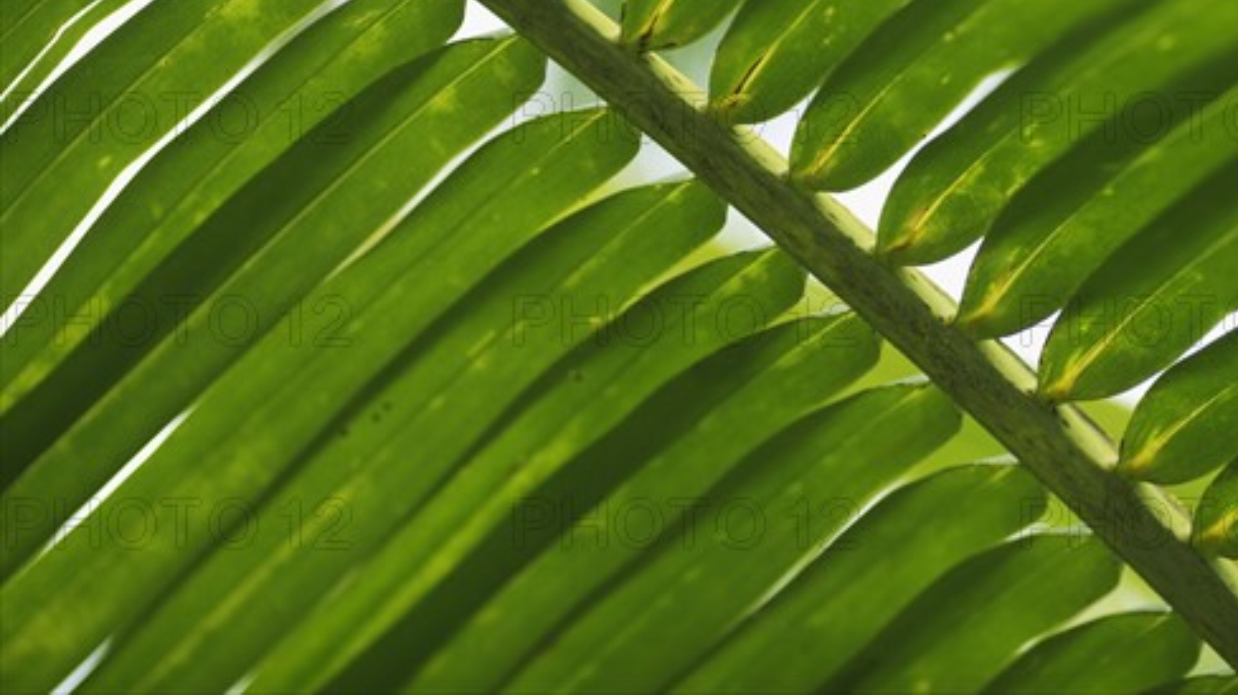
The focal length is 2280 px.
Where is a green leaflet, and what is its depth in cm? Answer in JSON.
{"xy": [544, 445], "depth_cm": 75.6}
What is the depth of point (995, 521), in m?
0.739
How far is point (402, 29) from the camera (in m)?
0.732
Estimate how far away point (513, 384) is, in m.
0.750
